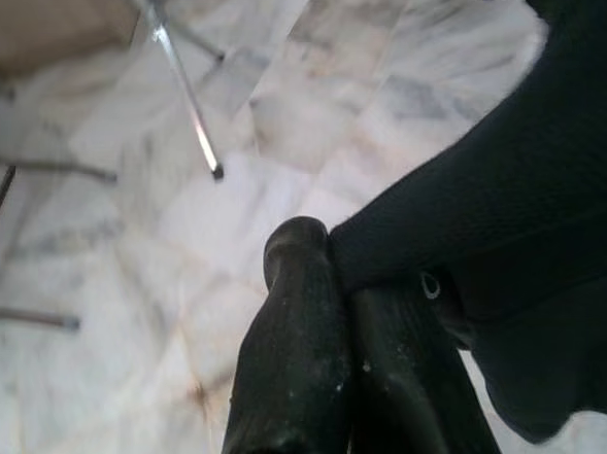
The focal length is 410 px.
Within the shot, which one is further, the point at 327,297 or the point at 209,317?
the point at 209,317

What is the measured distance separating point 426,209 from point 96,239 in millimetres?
1039

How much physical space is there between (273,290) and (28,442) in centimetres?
97.5

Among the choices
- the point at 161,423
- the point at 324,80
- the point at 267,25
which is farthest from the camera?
the point at 267,25

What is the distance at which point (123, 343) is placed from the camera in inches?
32.60

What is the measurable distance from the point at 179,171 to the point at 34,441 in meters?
0.622

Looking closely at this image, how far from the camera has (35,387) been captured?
83.5 cm

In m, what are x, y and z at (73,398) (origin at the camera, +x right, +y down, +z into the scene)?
(-0.446, 0.334, 0.804)

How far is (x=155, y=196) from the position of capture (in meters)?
0.988

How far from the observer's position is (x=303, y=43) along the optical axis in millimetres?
1123

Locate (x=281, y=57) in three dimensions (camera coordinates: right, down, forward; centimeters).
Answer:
(-5.9, -45.9, 112.1)

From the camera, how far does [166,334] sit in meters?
0.812

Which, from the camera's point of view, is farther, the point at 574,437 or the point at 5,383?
the point at 5,383

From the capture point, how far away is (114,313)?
2.835 ft

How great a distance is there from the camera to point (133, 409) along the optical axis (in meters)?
0.761

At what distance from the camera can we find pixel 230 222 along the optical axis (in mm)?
891

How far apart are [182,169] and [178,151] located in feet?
0.204
